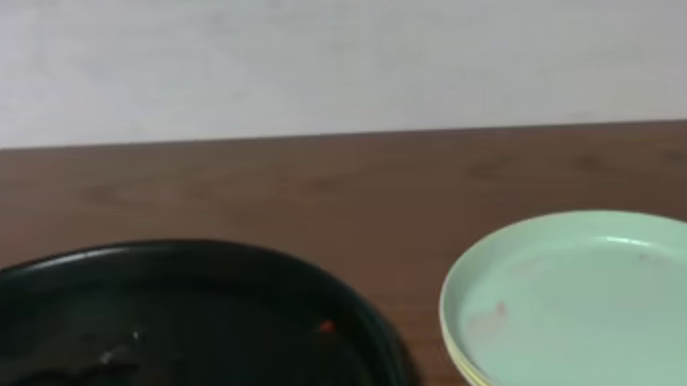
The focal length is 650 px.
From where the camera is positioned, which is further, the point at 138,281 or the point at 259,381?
the point at 138,281

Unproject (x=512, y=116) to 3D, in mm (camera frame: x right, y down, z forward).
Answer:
(164, -74, 610)

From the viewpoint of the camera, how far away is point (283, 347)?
1.223ft

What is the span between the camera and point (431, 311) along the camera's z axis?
386mm

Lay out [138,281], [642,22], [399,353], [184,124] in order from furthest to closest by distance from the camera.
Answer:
1. [184,124]
2. [642,22]
3. [138,281]
4. [399,353]

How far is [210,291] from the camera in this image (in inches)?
16.86

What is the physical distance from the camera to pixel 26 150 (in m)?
0.704

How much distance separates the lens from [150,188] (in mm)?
590

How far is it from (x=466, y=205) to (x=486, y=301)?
0.441ft

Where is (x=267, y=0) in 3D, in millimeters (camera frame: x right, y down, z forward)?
(-63, -168, 586)

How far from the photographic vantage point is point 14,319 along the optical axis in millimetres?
429

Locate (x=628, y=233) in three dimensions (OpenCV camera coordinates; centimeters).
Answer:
(18.4, 2.6, 39.4)

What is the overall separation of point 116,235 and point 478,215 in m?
0.276

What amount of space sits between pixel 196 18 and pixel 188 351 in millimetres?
332

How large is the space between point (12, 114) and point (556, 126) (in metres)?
0.528

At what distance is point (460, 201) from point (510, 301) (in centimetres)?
14.2

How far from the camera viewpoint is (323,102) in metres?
0.626

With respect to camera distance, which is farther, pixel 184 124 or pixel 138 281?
pixel 184 124

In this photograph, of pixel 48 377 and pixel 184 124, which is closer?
pixel 48 377

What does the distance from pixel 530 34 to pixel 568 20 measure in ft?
0.117

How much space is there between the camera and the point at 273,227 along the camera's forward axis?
1.645 feet

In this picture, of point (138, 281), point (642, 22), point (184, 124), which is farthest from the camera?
point (184, 124)

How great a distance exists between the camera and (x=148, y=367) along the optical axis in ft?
1.232
